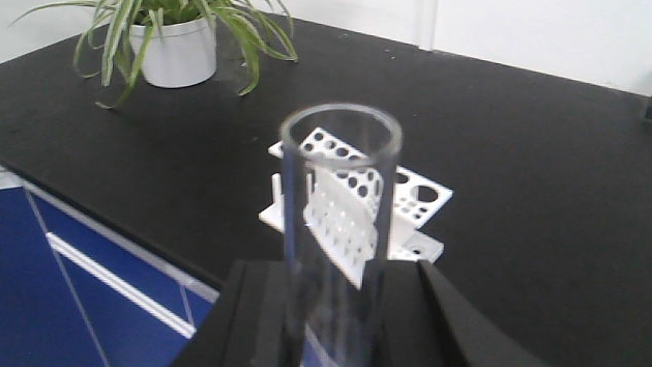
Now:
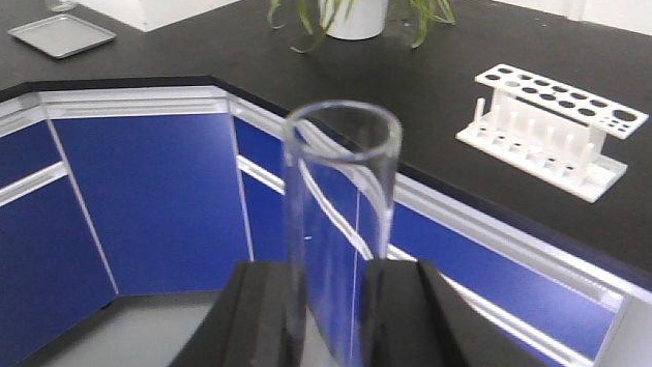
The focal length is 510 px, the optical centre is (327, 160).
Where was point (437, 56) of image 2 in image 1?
[267, 104]
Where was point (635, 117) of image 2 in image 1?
[437, 195]
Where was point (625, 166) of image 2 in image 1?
[442, 245]
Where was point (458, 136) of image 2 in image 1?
[262, 216]
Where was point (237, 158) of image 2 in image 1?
[47, 236]
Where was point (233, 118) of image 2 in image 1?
[29, 193]
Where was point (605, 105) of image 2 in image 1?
[406, 179]
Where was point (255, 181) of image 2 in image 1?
[73, 266]
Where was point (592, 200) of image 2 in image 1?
hidden
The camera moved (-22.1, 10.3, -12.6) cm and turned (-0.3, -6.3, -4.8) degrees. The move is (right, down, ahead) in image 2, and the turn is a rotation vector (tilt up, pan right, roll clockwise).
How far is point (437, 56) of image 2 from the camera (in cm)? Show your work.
In image 1: (267, 104)
Lens distortion: small
Without the rotation = (267, 104) rotated by (0.3, 6.3, 4.8) degrees = (328, 99)
Shift in x = 328 - 437 = -109 px
Pixels from centre = 328 - 327 = 1 px
Depth = (focal length × move right - pixels from centre × move ahead) / shift = (510 × (-22.1) - 1 × (-12.6)) / (-109) = (-11271 - (-12.6)) / (-109) = -11258.4 / (-109) = 103.3 cm
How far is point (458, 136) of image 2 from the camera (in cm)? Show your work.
In image 1: (262, 216)
Lens distortion: small
Without the rotation = (262, 216) rotated by (0.3, 6.3, 4.8) degrees = (314, 210)
Shift in x = 314 - 458 = -144 px
Pixels from centre = 314 - 327 = -13 px
Depth = (focal length × move right - pixels from centre × move ahead) / shift = (510 × (-22.1) - (-13) × (-12.6)) / (-144) = (-11271 - 163.8) / (-144) = -11434.8 / (-144) = 79.4 cm
